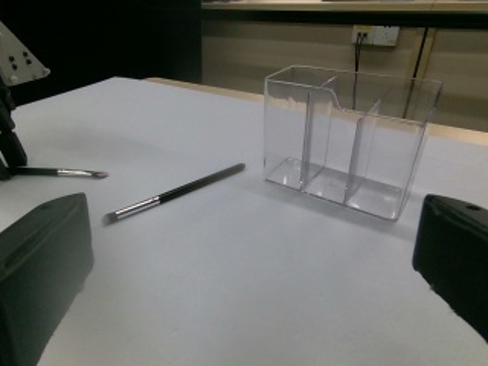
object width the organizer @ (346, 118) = 0.128 m
